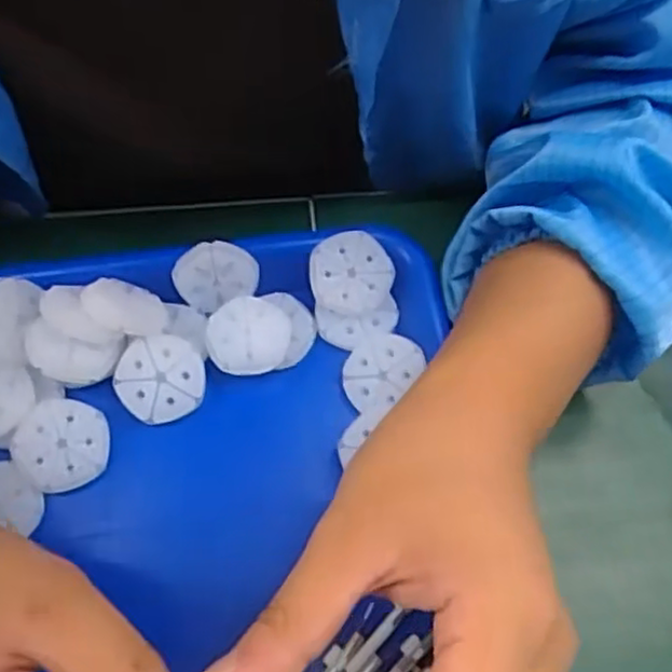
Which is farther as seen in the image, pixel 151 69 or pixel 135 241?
pixel 135 241

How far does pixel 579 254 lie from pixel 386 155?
115 mm

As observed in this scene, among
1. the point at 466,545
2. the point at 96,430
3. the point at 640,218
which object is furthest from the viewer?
the point at 96,430

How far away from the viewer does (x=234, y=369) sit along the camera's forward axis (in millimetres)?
334

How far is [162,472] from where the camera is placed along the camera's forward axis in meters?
0.342

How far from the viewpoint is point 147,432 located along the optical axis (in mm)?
345

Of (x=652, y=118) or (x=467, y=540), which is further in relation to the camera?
(x=652, y=118)

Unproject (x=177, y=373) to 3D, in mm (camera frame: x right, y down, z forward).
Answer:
(-70, 17, 333)

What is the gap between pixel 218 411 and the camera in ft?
1.154

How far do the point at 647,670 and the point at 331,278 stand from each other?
21.7cm

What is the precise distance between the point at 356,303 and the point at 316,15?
12.9 centimetres

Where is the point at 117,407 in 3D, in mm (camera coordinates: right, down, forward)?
(-101, 33, 345)

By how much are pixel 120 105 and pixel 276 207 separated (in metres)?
0.092

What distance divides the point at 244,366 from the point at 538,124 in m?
0.174

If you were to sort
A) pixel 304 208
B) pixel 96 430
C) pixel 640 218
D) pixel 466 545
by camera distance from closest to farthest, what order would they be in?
pixel 466 545
pixel 640 218
pixel 96 430
pixel 304 208

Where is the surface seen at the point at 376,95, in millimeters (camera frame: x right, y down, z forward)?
(17, -99, 307)

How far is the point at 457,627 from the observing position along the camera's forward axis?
197 millimetres

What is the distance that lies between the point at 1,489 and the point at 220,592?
0.338 feet

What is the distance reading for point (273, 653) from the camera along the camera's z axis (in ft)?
0.671

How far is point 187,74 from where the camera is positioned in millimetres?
347

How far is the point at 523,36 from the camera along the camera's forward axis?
1.001 feet

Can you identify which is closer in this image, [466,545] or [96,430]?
[466,545]

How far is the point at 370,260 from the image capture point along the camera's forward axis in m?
0.347
